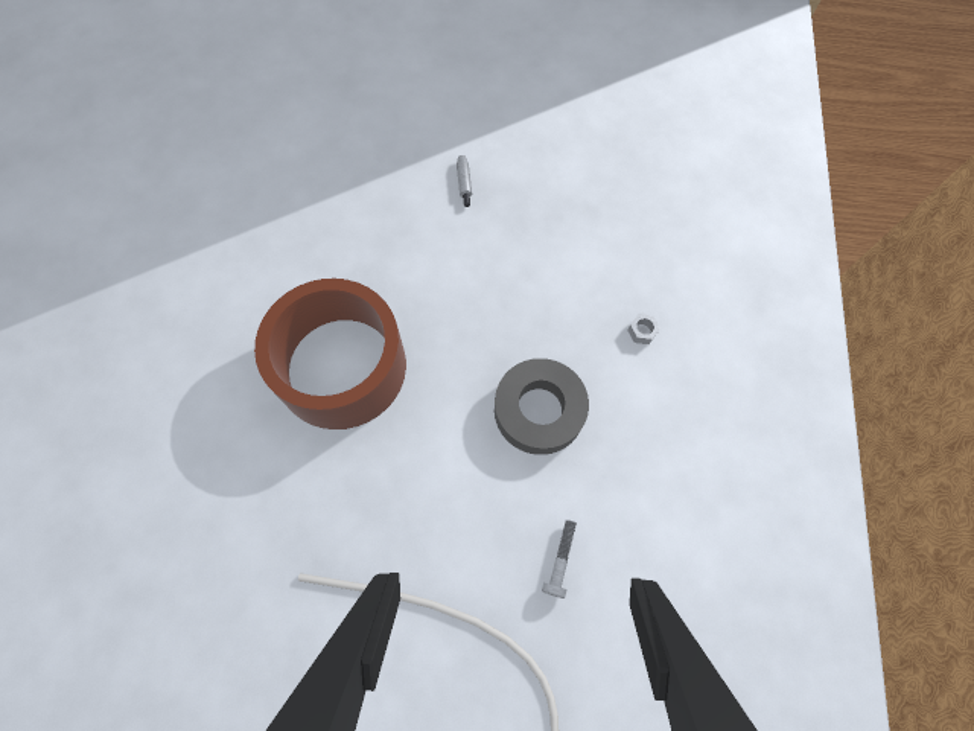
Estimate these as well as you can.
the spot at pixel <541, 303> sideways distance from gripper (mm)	right by 19
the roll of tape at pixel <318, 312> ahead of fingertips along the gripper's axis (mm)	336
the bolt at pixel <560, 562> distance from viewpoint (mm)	394
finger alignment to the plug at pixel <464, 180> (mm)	left by 43 / up by 74
